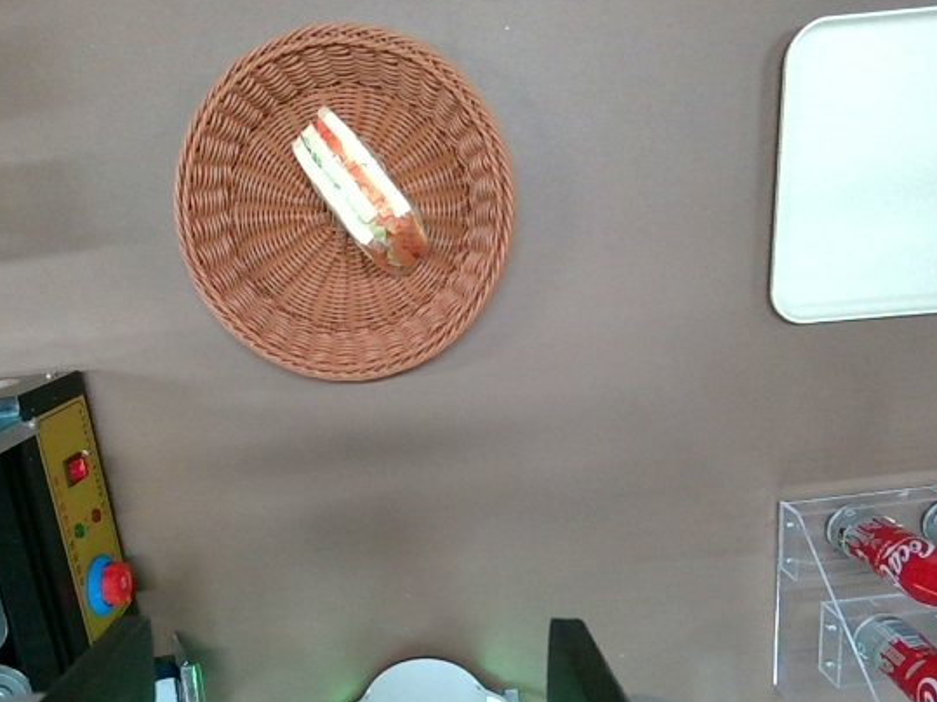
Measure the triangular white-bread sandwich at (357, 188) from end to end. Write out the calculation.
True span: about 14.5 cm
Edge pixels: (309, 125), (415, 265)
Apparent span = sqrt((415 - 309)^2 + (265 - 125)^2) = 176 px
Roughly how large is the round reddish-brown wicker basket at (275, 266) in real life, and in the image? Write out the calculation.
True span: about 29.2 cm
Edge pixels: (344, 25), (344, 379)
Apparent span = 379 - 25 = 354 px
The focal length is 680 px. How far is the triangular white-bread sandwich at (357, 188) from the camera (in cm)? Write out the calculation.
Distance = focal length * true span / apparent span = 680 * 14.5 / 176 = 56.0 cm
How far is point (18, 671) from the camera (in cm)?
61.1
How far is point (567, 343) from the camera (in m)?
0.662
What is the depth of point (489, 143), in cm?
56.2
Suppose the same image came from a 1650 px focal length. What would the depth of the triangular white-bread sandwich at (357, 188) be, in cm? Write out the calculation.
Distance = focal length * true span / apparent span = 1650 * 14.5 / 176 = 135.9 cm
